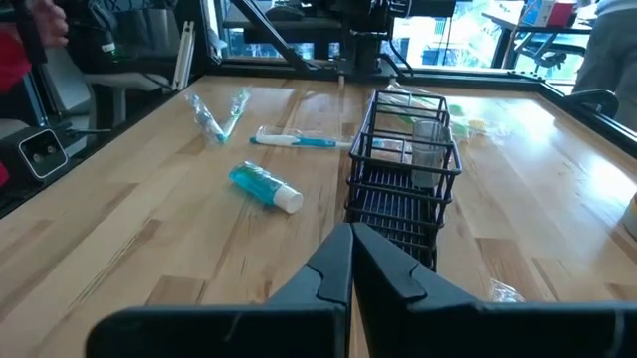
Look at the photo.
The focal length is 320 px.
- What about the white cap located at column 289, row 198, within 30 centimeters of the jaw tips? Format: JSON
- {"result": true}
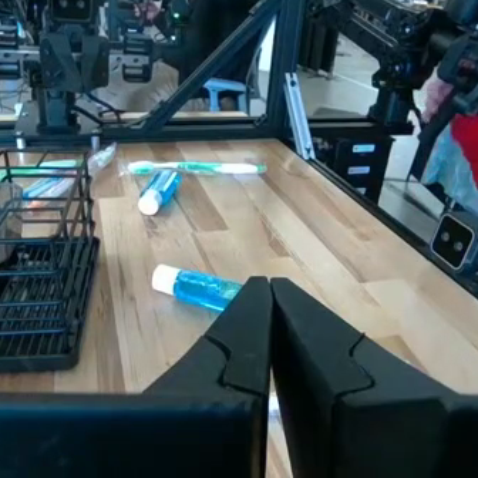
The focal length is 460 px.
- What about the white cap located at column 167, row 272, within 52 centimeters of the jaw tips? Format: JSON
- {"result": true}
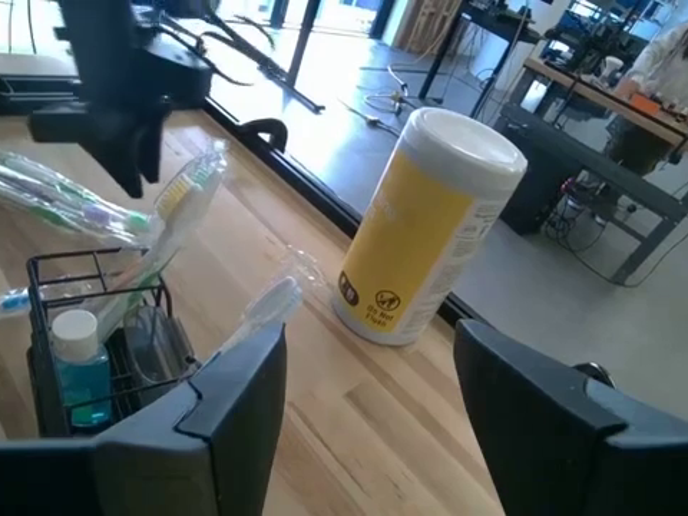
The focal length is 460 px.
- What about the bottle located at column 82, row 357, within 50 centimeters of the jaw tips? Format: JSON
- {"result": true}
